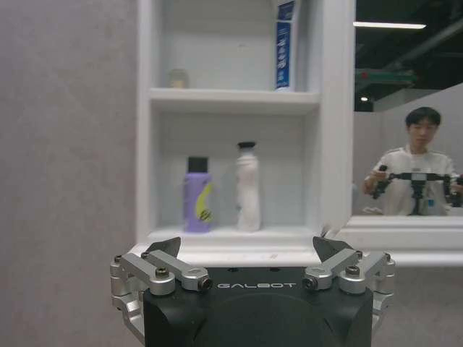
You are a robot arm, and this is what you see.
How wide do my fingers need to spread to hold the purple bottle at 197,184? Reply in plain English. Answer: The estimated width of the purple bottle at 197,184 is 42 millimetres.
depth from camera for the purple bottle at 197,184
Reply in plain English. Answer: The camera sees the purple bottle at 197,184 at a depth of 459 millimetres.
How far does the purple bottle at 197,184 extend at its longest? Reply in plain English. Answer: A ruler laid along the purple bottle at 197,184 would read about 120 millimetres.
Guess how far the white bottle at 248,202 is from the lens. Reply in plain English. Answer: The white bottle at 248,202 sits 474 millimetres from the camera.
